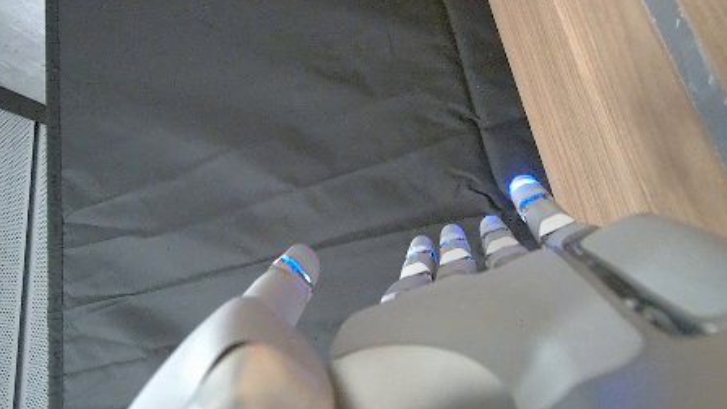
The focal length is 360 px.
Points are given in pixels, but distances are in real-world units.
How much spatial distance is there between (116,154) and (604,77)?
0.745 metres

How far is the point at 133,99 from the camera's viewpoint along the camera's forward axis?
66.8 cm

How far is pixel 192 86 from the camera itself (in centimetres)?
63.2

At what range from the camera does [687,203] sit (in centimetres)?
18.6

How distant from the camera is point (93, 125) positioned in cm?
68.8

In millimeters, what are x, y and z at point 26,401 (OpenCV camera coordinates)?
(-1059, 569, 1196)

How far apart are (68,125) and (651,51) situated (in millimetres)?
892

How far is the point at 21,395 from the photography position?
1.188 meters

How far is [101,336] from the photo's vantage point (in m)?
0.621

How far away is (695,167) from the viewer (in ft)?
0.564

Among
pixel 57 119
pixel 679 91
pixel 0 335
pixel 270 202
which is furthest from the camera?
pixel 0 335

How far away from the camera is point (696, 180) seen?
0.173m

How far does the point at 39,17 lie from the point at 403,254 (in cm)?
129.5

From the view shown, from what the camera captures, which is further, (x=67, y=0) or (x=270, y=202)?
(x=67, y=0)

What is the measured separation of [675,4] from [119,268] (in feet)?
2.465

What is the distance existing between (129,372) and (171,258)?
6.93 inches

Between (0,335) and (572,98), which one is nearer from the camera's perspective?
(572,98)

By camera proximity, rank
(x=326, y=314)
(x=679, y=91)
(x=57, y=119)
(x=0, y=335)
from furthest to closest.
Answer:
(x=0, y=335) → (x=57, y=119) → (x=326, y=314) → (x=679, y=91)

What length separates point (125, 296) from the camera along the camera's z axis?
2.024ft

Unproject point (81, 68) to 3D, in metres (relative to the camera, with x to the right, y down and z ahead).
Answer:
(-0.553, -0.247, 0.717)

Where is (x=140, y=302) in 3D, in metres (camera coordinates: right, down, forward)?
(-0.363, 0.146, 0.607)

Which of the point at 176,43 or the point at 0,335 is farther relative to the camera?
the point at 0,335

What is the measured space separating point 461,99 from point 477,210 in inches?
5.63
